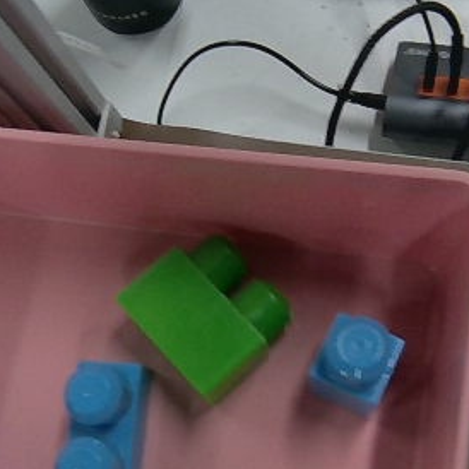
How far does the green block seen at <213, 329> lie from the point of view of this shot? 35.2 cm
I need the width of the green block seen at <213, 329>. 6.4 cm
